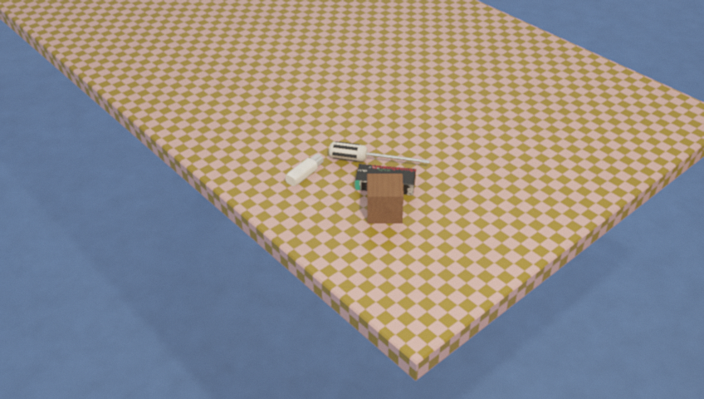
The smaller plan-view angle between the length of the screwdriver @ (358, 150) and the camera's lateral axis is 13°.
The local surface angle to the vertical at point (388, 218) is 0°.
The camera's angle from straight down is 49°.
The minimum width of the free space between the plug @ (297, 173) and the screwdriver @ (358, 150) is 1.1 centimetres.
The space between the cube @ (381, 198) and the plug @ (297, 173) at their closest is 8.4 centimetres.
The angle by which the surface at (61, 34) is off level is 0°.
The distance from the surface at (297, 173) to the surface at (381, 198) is 12.9 centimetres.
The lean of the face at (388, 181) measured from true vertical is 90°.
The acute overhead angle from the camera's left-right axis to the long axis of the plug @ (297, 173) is 52°.
